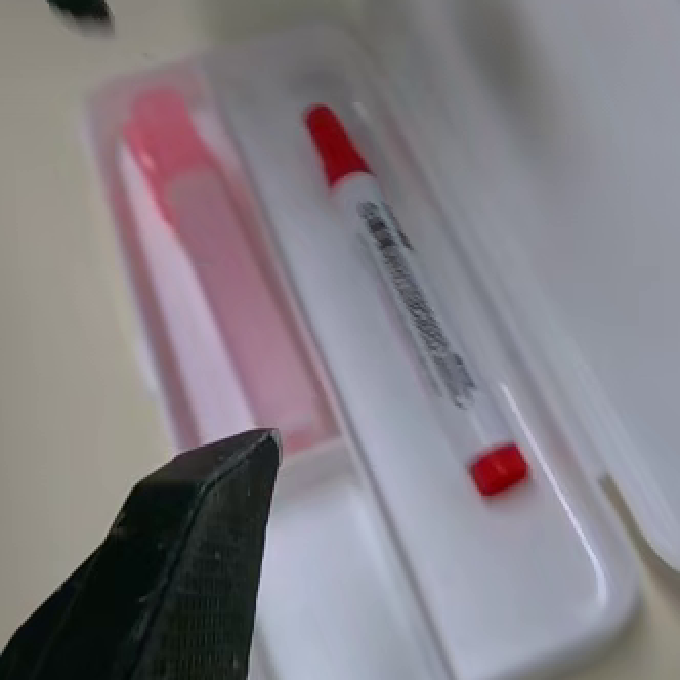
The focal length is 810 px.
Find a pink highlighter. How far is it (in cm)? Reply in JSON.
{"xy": [181, 168], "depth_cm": 22.6}
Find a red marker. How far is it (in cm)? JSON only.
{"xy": [472, 416], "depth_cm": 19.8}
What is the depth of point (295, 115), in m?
0.25
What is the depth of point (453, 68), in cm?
22.5
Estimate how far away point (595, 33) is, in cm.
18.3
